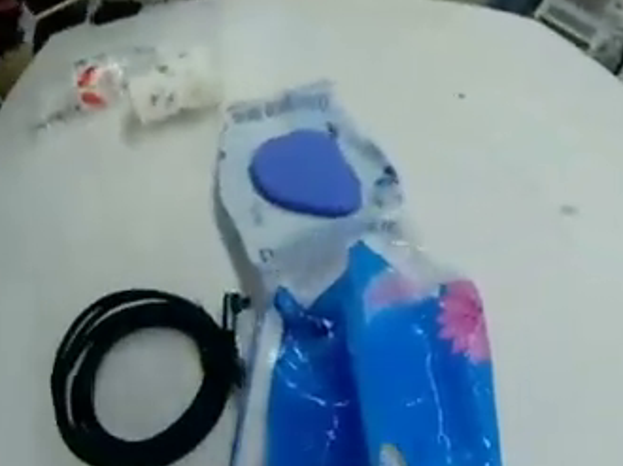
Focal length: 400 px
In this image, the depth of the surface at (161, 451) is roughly 17 centimeters.
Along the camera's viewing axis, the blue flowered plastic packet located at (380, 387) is 12 centimeters out.
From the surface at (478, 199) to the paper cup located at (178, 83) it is 28 centimeters.
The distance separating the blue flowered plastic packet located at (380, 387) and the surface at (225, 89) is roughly 38 centimeters.
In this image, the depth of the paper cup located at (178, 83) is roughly 33 centimeters.
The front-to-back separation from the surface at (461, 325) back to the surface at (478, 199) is 17 centimeters.
